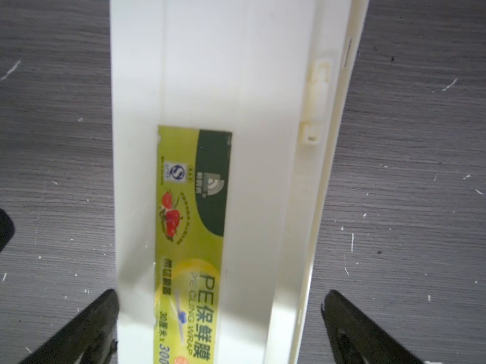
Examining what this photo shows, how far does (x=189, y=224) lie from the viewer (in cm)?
8.2

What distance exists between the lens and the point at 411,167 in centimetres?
17.2

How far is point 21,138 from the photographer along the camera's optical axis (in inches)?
6.37

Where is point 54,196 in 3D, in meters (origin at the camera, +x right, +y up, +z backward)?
(-0.167, -0.012, -0.171)

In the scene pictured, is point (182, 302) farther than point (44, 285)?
No

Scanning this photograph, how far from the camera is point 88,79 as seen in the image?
0.155 m

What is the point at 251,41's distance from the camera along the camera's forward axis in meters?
0.066

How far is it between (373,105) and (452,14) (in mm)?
75

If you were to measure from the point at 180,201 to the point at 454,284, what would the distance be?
0.254m

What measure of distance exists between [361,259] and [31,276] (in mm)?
309

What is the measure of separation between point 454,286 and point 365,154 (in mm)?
144

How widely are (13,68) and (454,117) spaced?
0.347 meters

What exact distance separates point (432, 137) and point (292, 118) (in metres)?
0.165

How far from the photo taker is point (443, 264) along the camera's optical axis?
7.40 inches

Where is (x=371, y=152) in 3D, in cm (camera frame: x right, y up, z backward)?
(10.3, 2.2, -16.9)

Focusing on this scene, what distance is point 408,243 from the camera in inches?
7.24

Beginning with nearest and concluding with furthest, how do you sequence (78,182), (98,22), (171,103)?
(171,103), (98,22), (78,182)

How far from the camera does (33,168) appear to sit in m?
0.166

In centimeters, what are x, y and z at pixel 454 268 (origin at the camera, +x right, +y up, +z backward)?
(18.5, -7.1, -18.9)

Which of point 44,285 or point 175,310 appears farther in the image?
point 44,285

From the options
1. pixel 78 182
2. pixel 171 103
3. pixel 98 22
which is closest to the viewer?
pixel 171 103

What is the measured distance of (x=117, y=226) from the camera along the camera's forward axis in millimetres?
87

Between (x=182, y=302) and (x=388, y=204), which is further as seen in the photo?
(x=388, y=204)
